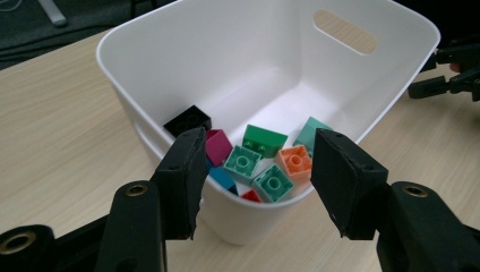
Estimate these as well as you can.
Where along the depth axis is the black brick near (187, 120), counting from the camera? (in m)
About 0.290m

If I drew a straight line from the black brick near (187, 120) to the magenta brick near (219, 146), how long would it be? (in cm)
About 5.3cm

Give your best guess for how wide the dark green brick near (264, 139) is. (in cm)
About 2.8cm

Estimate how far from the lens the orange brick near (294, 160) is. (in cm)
About 26.6cm

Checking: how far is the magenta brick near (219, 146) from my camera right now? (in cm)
About 27.1cm

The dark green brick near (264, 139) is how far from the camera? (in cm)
About 27.0cm

